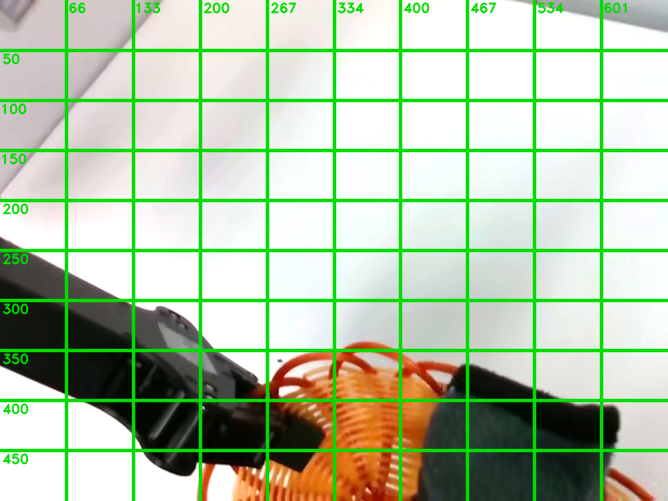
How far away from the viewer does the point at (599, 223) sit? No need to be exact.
0.34 m

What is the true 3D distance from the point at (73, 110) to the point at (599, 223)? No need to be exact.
0.36 m

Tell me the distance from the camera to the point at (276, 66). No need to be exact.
0.44 m

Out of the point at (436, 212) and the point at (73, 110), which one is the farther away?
the point at (73, 110)

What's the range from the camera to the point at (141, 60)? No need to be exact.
0.47 m

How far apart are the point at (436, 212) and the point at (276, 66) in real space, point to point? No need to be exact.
0.16 m

